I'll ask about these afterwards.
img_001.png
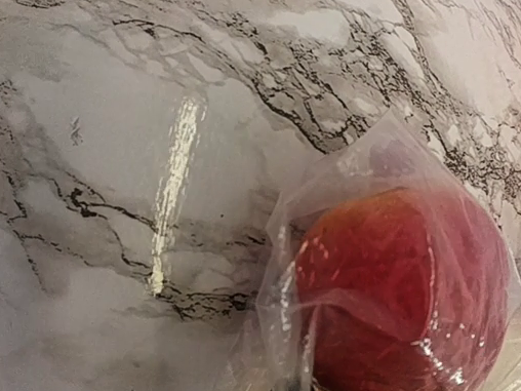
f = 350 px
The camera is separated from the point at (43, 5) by 8 centimetres.
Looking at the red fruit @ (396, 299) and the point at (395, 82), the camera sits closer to the red fruit @ (396, 299).
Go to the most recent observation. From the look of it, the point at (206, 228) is 11 centimetres from the camera.
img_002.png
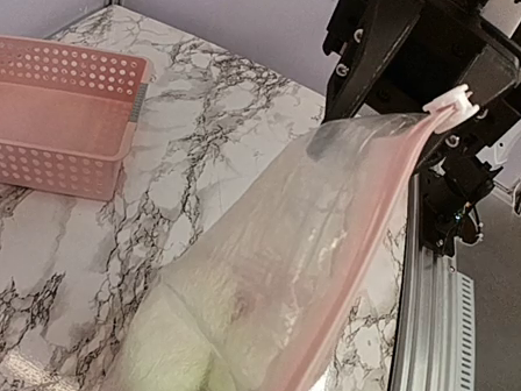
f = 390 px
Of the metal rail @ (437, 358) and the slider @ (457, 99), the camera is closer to the slider.
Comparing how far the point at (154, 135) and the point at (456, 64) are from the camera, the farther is the point at (154, 135).
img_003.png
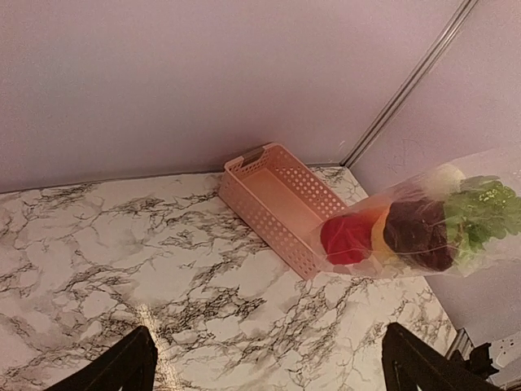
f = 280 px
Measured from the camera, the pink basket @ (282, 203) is 67 centimetres away.
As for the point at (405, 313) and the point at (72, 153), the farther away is the point at (405, 313).
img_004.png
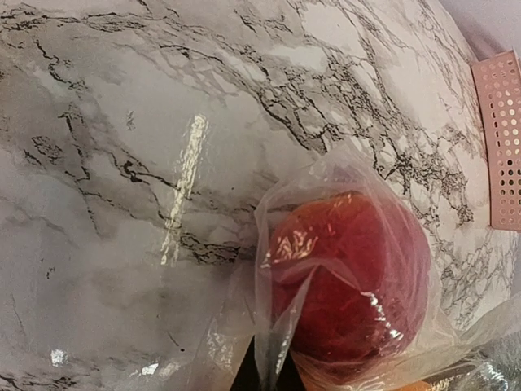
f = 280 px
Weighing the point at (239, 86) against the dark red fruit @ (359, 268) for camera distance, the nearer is the dark red fruit @ (359, 268).
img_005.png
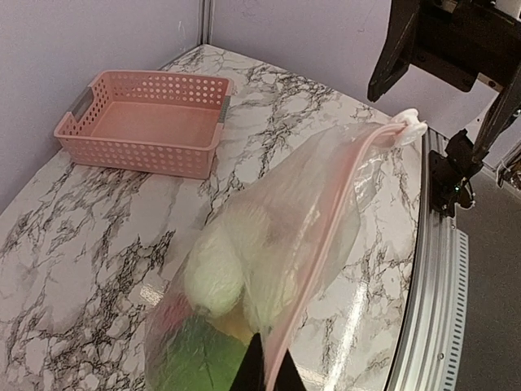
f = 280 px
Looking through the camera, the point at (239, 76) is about 66 centimetres away.
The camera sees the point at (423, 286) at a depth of 41 centimetres.
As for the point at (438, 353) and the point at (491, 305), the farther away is the point at (491, 305).
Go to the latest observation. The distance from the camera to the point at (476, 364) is 33 centimetres.
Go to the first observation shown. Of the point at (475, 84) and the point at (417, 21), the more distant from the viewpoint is the point at (475, 84).
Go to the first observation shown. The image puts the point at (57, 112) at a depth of 9 centimetres.
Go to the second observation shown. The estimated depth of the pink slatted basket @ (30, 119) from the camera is 48 centimetres.
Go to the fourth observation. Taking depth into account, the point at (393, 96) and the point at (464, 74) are 24 centimetres apart.
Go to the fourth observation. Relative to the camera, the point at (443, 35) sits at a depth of 27 centimetres.
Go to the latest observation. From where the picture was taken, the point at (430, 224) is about 48 centimetres away.
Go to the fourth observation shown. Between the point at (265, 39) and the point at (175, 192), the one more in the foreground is the point at (175, 192).
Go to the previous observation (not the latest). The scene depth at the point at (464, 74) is 30 centimetres.
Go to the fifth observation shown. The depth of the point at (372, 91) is 14 centimetres.
